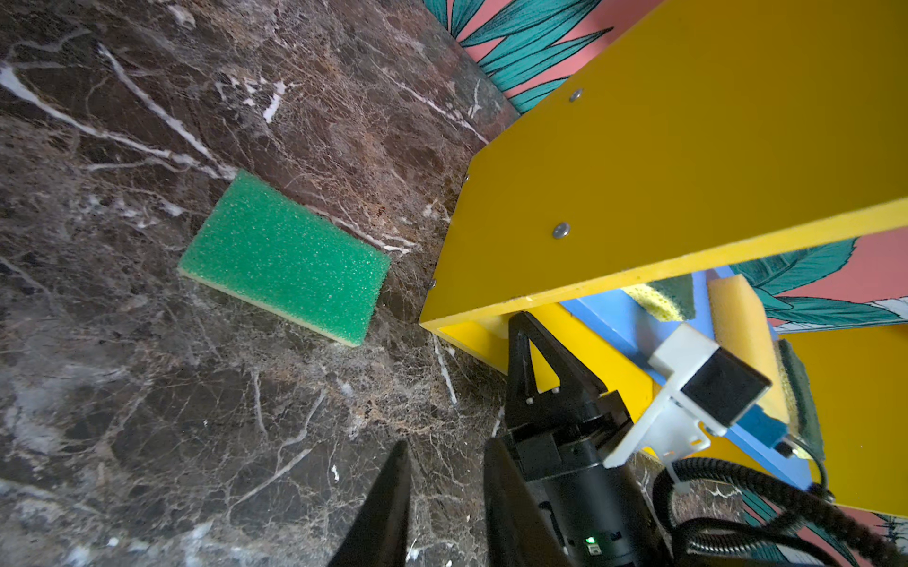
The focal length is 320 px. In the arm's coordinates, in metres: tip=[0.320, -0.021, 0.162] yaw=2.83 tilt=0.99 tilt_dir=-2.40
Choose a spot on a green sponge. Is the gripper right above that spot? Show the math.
Green sponge: pixel (266, 253)
Spot straight below the gripper: (299, 425)
Error right in the image ≈ -0.039 m
Error up in the image ≈ 0.096 m
Image right, in the arm's axes = (cos(yaw), sin(yaw)) = (cos(2.83), sin(2.83)) = (-0.952, 0.307)
Image up, in the arm's axes = (-sin(yaw), cos(yaw)) = (-0.307, -0.952)
Move = error right × image right + error up × image up = -0.039 × (-0.952, 0.307) + 0.096 × (-0.307, -0.952) = (0.008, -0.103) m
New position = tip + move = (0.320, -0.021) + (0.008, -0.103) = (0.328, -0.124) m
Length of the move = √(0.008² + (-0.103)²) = 0.103 m
Lined up (within 0.02 m)? 0.103 ≥ 0.02, so no
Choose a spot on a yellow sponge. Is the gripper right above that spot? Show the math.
Yellow sponge: pixel (739, 313)
Spot straight below the gripper: (299, 425)
Error right in the image ≈ 0.322 m
Error up in the image ≈ 0.080 m
Image right, in the arm's axes = (cos(yaw), sin(yaw)) = (cos(2.83), sin(2.83)) = (-0.952, 0.307)
Image up, in the arm's axes = (-sin(yaw), cos(yaw)) = (-0.307, -0.952)
Move = error right × image right + error up × image up = 0.322 × (-0.952, 0.307) + 0.080 × (-0.307, -0.952) = (-0.331, 0.023) m
New position = tip + move = (0.320, -0.021) + (-0.331, 0.023) = (-0.011, 0.002) m
Length of the move = √((-0.331)² + 0.023²) = 0.332 m
Lined up (within 0.02 m)? 0.332 ≥ 0.02, so no
